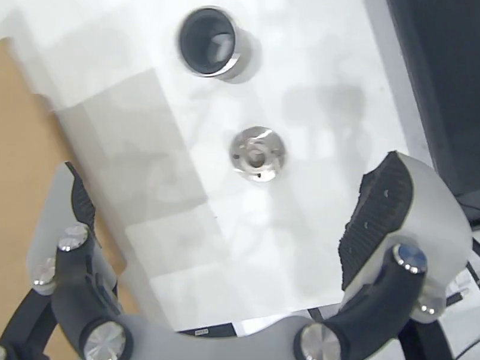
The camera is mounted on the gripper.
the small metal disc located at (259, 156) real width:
0.056 m
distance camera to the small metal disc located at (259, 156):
0.292 m
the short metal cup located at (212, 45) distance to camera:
0.252 m
